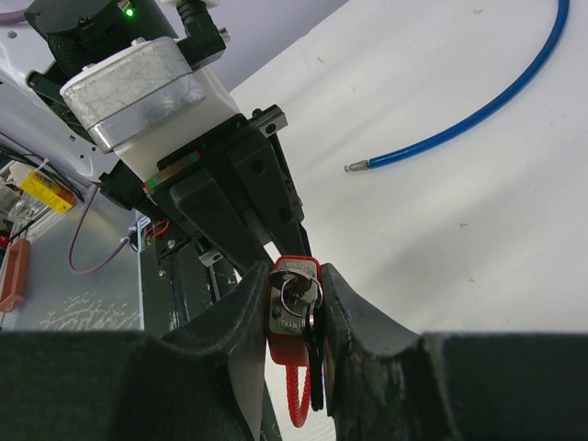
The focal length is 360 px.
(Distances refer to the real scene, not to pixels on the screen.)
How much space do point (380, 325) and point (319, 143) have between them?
0.49m

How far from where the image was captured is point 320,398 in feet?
0.37

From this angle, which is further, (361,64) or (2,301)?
(2,301)

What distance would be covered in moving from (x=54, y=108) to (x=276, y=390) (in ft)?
1.07

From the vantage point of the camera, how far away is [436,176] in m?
0.42

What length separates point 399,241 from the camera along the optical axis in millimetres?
399

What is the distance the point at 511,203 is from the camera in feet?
1.17

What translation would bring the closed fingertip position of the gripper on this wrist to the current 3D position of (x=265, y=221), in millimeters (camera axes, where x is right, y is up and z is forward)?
(-16, 20, 38)

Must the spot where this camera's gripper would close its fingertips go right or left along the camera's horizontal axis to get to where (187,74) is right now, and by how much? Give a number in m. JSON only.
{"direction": "left", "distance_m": 0.037}

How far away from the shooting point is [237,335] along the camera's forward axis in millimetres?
74

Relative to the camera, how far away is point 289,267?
0.14 m

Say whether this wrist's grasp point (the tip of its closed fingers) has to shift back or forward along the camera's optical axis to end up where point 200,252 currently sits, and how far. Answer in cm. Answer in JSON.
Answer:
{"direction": "forward", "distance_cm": 9.2}

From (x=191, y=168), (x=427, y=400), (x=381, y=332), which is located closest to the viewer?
(x=427, y=400)

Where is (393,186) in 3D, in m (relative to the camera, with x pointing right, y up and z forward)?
(0.118, 0.046, 0.440)

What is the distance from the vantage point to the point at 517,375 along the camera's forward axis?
32 mm

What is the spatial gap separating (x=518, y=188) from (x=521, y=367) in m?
0.39

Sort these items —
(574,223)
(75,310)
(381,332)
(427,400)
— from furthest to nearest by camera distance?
(75,310) → (574,223) → (381,332) → (427,400)

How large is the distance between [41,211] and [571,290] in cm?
109.7

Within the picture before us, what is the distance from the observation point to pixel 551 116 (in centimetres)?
38.5

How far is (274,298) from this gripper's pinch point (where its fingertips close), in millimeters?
24

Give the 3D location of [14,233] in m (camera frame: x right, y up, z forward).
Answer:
(-0.747, -0.024, 0.938)

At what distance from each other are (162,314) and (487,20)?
62.7cm

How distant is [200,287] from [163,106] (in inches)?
16.58

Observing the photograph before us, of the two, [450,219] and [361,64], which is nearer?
[450,219]

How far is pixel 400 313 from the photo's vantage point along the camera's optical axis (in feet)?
1.17

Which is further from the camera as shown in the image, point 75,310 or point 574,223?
point 75,310

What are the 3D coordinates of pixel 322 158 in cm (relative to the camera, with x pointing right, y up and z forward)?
(3.8, 9.7, 52.6)
